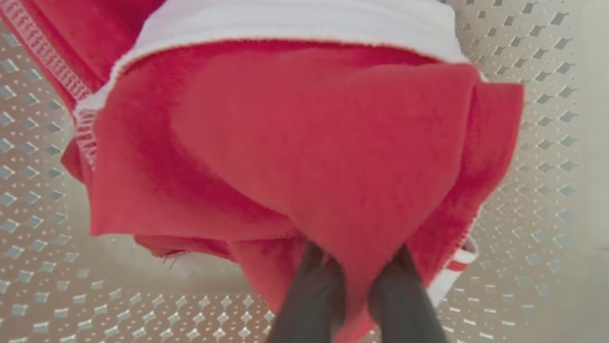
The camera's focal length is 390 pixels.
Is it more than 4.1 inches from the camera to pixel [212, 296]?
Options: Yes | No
Yes
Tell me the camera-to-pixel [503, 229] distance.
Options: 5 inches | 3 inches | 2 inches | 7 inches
7 inches
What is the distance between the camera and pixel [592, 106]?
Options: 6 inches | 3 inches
6 inches
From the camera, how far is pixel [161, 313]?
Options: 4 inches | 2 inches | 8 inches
8 inches
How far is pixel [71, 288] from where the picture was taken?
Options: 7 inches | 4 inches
7 inches
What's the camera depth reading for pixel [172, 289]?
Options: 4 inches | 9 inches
9 inches
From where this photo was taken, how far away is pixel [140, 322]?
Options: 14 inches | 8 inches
8 inches
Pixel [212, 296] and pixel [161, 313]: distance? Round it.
1 inch
